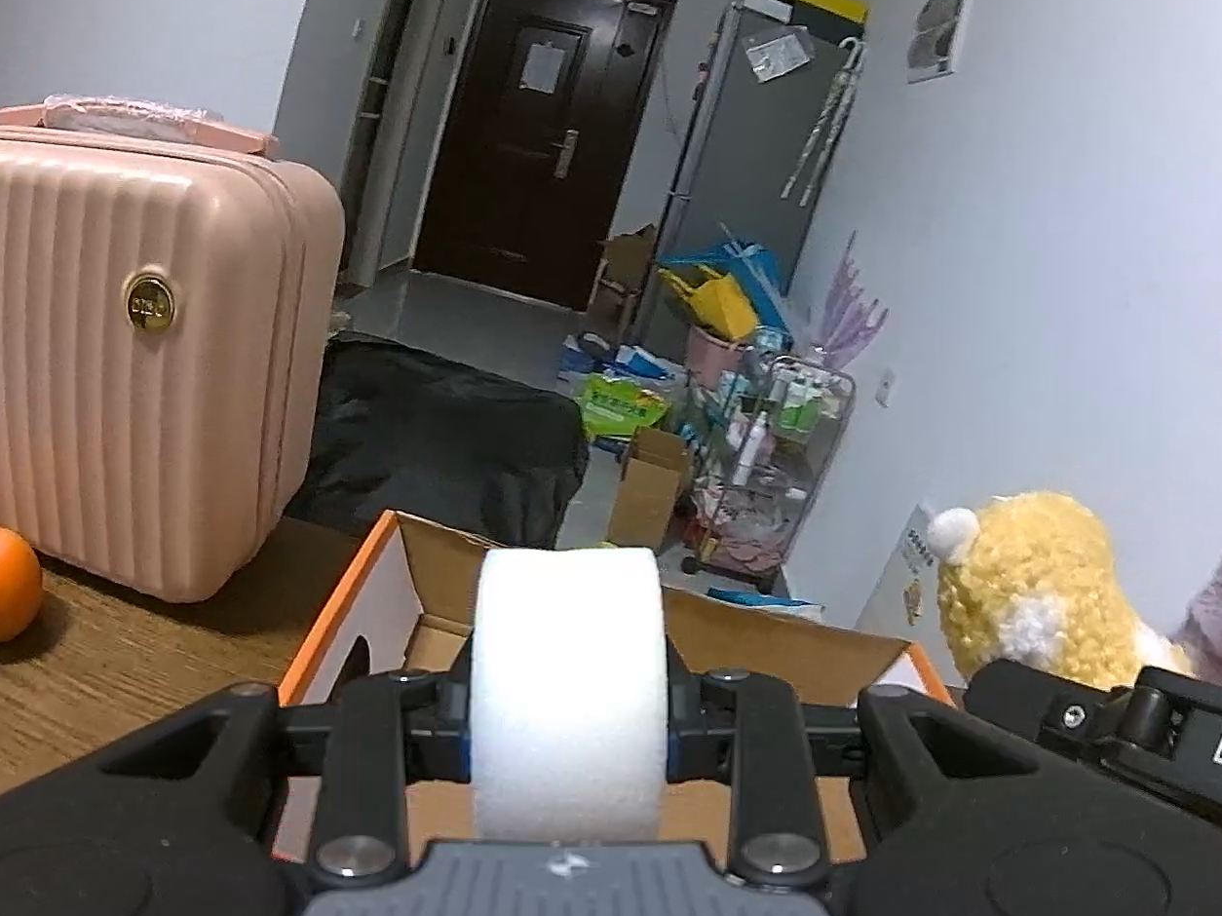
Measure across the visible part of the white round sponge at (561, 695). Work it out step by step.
True size ~ 2.8 cm
Endpoints: (471, 695), (667, 695)
Apparent size = 667 - 471 = 196 px
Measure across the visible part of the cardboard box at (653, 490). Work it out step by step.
True size ~ 17.2 cm
Endpoints: (620, 483), (679, 496)
Apparent size = sqrt((679 - 620)**2 + (496 - 483)**2) = 60 px
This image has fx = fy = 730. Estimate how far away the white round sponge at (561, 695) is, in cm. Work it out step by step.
Depth = focal length * true size / apparent size = 730 * 2.8 / 196 = 10.4 cm
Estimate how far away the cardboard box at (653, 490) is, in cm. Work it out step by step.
Depth = focal length * true size / apparent size = 730 * 17.2 / 60 = 209.3 cm
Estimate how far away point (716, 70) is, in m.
2.494
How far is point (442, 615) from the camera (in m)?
0.421
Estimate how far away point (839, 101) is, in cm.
246.9
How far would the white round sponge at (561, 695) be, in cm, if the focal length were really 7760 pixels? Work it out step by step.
Depth = focal length * true size / apparent size = 7760 * 2.8 / 196 = 110.9 cm
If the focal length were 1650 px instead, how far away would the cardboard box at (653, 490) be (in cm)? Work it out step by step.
Depth = focal length * true size / apparent size = 1650 * 17.2 / 60 = 473.0 cm
